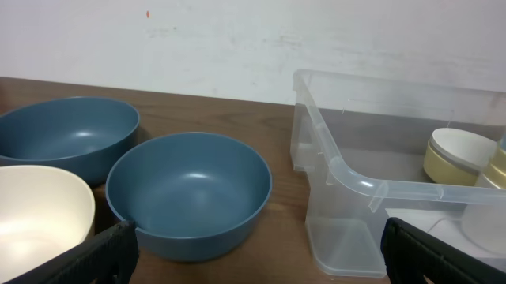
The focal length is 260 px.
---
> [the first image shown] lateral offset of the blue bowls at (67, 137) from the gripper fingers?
28.8 centimeters left.
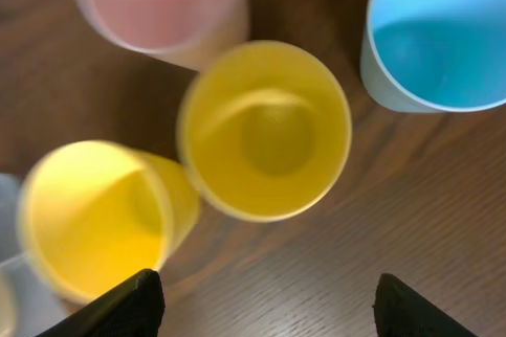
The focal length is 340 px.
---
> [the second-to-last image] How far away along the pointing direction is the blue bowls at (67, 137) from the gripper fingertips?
28.2 centimeters.
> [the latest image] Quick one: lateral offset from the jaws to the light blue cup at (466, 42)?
11.2 centimeters right.
